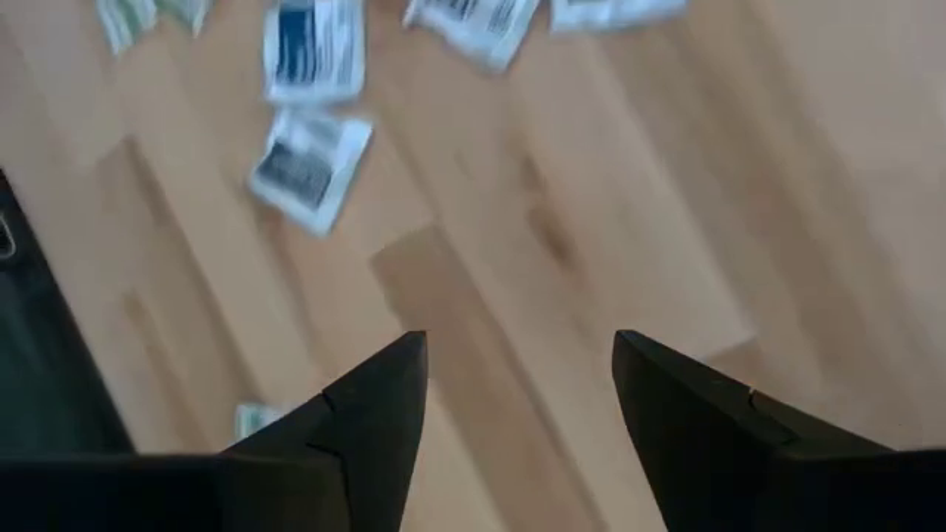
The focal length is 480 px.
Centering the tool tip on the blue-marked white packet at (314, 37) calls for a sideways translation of 8.7 cm to the left.
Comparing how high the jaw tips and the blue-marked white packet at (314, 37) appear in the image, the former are lower.
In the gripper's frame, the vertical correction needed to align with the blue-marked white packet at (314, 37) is 7.7 cm up.
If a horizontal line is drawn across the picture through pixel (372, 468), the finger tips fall above it.
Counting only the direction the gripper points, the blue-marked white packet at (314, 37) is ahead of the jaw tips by 14.3 cm.
